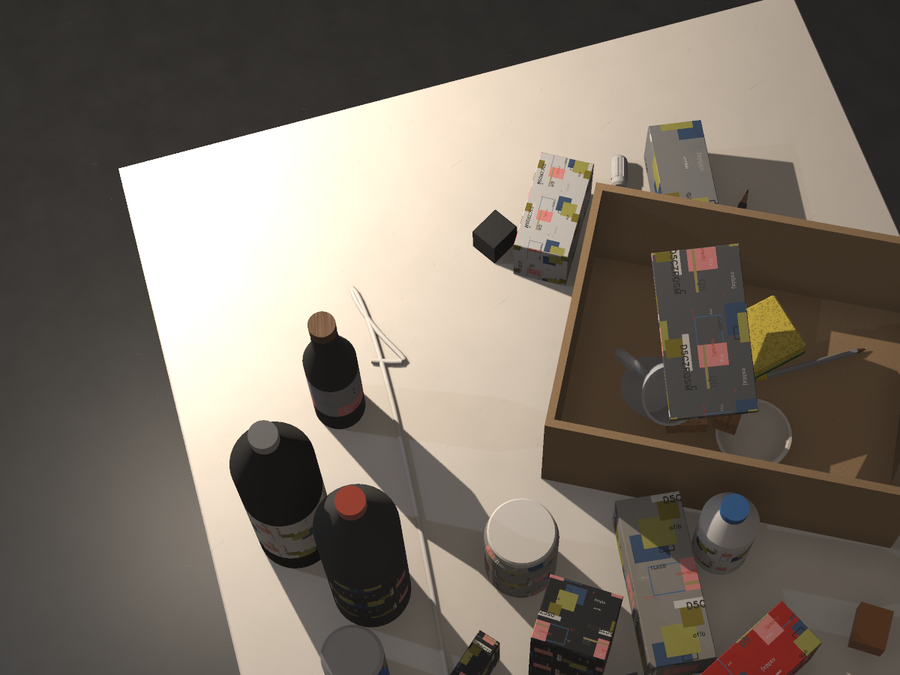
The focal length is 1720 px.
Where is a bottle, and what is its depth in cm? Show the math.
Position in the image: (279, 490)
Opposite edges: (245, 508), (321, 478)
Apparent size = sqrt((321 - 245)^2 + (508 - 478)^2) = 82 px
Physical size ≈ 8.5 cm
Depth = focal length * physical size / apparent size = 1720 * 8.5 / 82 = 178.3 cm
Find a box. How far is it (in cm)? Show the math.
Position in the image: (663, 585)
Opposite edges: (628, 593), (698, 578)
Apparent size = sqrt((698 - 628)^2 + (593 - 578)^2) = 72 px
Physical size ≈ 7.8 cm
Depth = focal length * physical size / apparent size = 1720 * 7.8 / 72 = 186.3 cm
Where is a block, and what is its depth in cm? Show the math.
Position in the image: (494, 236)
Opposite edges: (480, 250), (509, 221)
Apparent size = sqrt((509 - 480)^2 + (250 - 221)^2) = 41 px
Physical size ≈ 5.0 cm
Depth = focal length * physical size / apparent size = 1720 * 5.0 / 41 = 209.8 cm
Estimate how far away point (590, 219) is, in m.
1.922
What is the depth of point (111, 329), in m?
2.840
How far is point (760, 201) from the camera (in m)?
2.118
